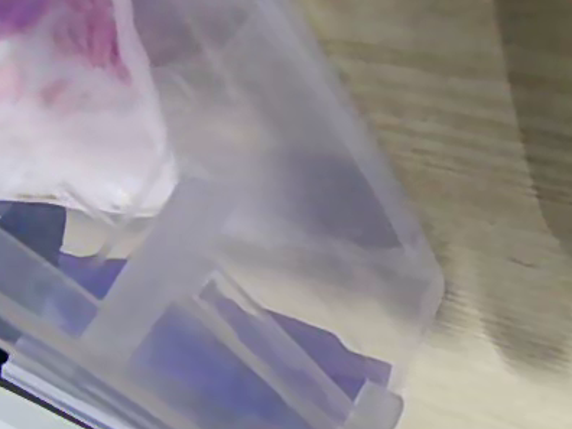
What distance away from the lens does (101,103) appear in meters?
0.102

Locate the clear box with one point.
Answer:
(145, 260)

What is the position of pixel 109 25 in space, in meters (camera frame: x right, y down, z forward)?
(-0.023, -0.024, 0.104)

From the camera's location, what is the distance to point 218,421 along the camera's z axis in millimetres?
102

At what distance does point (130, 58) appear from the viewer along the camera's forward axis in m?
0.104

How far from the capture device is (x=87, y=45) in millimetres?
102

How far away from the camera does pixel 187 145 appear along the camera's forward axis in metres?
0.111

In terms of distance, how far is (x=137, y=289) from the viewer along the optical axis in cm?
9.4

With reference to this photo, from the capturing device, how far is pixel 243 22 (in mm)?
113

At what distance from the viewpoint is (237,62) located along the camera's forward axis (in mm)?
114
